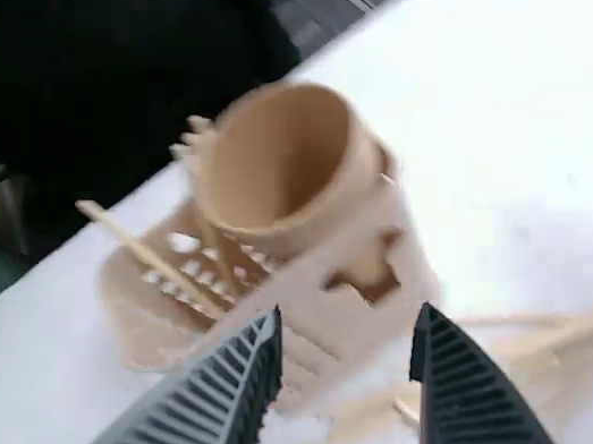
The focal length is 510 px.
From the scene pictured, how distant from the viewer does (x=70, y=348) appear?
1.431ft

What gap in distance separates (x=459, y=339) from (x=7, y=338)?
467 mm

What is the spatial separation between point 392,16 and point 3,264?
3.107 feet

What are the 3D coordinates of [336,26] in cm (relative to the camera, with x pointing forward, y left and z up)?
(138.5, -10.7, 52.6)

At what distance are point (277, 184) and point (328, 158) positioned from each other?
33 mm

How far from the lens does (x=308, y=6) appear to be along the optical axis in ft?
4.775

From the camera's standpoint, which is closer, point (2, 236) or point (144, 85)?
point (144, 85)

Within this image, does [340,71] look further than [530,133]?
Yes

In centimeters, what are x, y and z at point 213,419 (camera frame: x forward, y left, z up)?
(9.1, 1.5, -3.5)

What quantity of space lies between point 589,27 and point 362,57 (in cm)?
17.6

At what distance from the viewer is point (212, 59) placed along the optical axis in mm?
705

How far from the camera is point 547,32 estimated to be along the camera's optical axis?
39.4 cm

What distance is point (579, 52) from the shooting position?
0.377 metres

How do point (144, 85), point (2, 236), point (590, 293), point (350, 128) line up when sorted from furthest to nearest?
point (2, 236), point (144, 85), point (590, 293), point (350, 128)

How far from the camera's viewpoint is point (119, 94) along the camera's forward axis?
0.666 metres

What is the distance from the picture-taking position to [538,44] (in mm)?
392

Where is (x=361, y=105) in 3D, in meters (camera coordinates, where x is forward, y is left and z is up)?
(0.428, -0.054, 0.097)

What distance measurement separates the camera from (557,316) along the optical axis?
12.30 inches

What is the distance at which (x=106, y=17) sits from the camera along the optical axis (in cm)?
57.1

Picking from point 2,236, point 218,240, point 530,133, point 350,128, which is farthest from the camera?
point 2,236

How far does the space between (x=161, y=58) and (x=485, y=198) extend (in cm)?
46.9

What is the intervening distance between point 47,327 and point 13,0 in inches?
12.10
